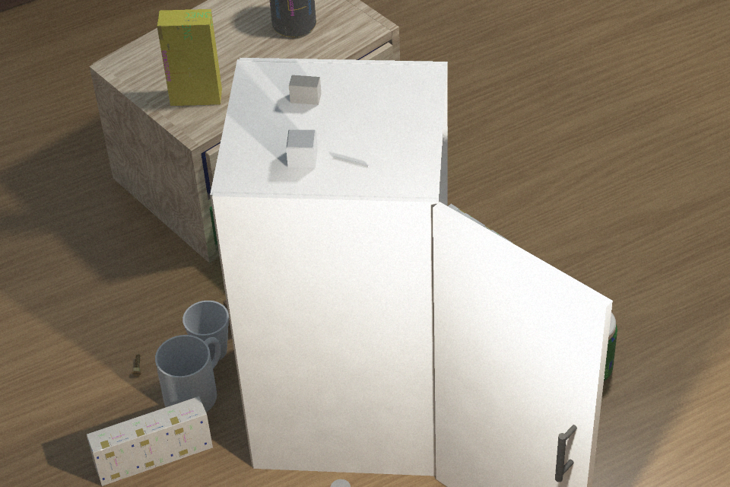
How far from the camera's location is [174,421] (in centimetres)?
258.4

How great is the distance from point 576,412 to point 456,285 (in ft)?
0.779

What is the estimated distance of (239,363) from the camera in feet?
7.974

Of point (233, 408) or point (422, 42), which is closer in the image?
point (233, 408)

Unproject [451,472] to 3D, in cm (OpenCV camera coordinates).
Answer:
(13.7, 36.3, 254.9)

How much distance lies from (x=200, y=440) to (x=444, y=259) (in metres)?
0.650

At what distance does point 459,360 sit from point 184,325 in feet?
1.965

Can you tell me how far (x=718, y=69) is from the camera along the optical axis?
3.258 m

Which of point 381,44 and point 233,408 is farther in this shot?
point 381,44

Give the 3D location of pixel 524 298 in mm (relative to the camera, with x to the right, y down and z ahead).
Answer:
(210, 73, 2123)

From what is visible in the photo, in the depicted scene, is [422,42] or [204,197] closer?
[204,197]

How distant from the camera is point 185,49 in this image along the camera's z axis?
107.44 inches

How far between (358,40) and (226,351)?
613 mm

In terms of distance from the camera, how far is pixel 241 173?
2201 millimetres

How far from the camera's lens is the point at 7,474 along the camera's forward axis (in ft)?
8.659

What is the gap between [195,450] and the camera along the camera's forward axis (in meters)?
2.647

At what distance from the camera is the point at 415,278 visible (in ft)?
7.416
